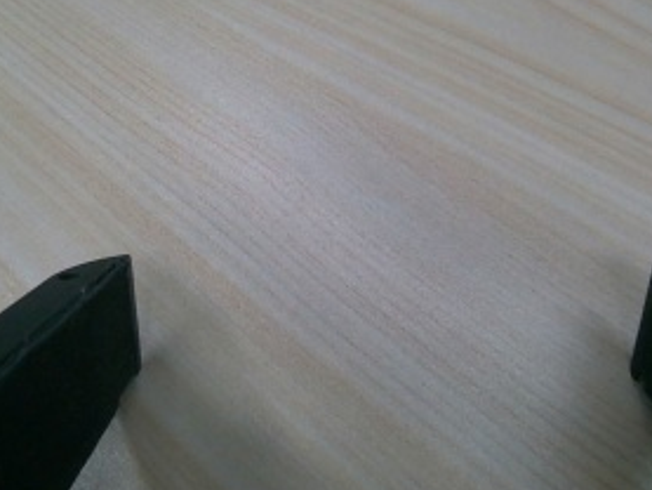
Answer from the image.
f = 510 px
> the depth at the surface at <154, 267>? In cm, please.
around 10.7 centimeters
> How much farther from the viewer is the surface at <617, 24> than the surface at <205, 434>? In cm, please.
around 4.4 centimeters
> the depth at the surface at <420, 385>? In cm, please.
around 9.5 centimeters
